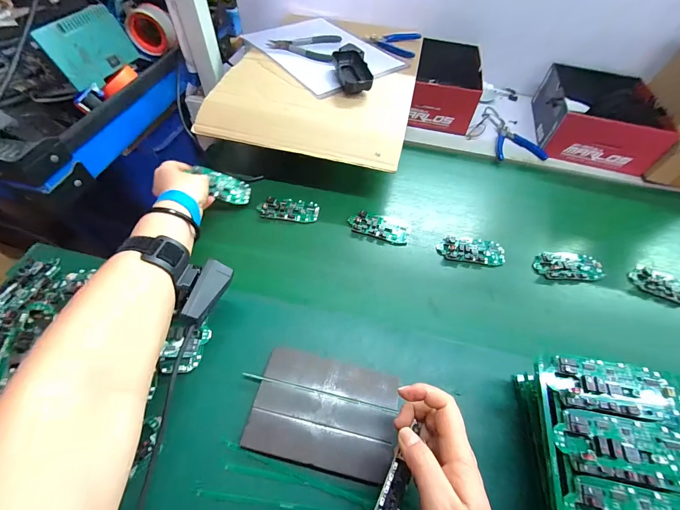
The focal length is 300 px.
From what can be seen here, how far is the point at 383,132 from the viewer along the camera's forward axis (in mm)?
485

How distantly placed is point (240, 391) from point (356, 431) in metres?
0.132

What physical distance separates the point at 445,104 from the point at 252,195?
1.370 ft

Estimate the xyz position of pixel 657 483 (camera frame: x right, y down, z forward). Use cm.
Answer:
(24.2, 17.4, 22.9)

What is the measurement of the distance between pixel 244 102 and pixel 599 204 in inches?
29.33

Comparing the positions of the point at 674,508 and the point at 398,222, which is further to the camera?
the point at 398,222

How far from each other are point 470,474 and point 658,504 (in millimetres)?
145

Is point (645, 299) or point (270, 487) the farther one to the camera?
point (645, 299)

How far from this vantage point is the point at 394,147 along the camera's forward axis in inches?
18.60

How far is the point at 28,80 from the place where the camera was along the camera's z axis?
486 millimetres

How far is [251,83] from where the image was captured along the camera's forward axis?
0.519 meters

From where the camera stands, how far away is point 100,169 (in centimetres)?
49.1

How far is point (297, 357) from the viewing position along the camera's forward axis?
35.6 centimetres

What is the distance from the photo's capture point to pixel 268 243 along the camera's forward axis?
1.486 feet

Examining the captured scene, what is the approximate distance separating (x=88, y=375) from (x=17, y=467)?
0.167 feet

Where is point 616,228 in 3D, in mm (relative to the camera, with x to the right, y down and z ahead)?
(589, -56, 640)

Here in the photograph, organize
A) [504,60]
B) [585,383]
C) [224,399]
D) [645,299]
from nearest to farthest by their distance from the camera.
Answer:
[585,383]
[224,399]
[645,299]
[504,60]

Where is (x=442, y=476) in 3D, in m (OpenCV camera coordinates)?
(0.073, 0.159, 0.216)

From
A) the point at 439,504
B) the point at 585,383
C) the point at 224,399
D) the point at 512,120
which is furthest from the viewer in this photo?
the point at 512,120

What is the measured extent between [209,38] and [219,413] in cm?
62.0

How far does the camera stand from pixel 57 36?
44.6cm

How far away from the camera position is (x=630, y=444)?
24.5cm

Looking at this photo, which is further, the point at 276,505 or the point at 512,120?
the point at 512,120
